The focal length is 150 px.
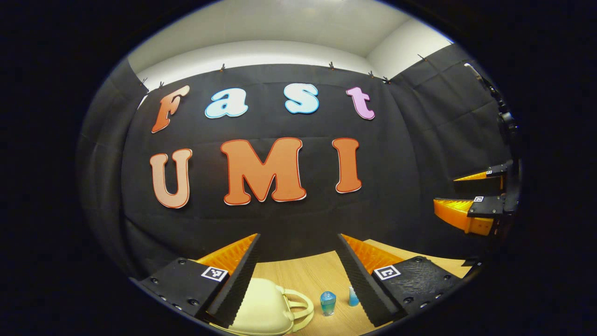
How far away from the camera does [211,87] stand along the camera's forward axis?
460 millimetres

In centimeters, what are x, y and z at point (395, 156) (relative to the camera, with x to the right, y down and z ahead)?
(46.6, -7.8, 59.8)

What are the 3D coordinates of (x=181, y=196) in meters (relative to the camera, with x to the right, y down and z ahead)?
(-0.408, 0.100, 0.400)

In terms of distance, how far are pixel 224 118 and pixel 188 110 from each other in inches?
7.24

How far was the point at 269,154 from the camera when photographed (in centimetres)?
47.7

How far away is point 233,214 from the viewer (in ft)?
1.452

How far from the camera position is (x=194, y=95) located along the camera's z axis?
438mm

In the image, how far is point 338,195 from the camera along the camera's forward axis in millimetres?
521

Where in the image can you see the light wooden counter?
(308, 275)

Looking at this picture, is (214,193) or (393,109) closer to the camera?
(214,193)

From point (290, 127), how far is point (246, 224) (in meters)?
0.405

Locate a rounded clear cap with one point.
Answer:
[328, 303]

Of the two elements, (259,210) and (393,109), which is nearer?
(259,210)

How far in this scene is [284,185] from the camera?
47.8 cm

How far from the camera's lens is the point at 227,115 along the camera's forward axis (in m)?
0.459

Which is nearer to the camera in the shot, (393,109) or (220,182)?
(220,182)

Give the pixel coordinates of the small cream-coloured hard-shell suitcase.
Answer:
[263,310]

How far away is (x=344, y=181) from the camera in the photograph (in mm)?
525

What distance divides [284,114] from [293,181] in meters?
0.277

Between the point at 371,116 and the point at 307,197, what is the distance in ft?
1.667
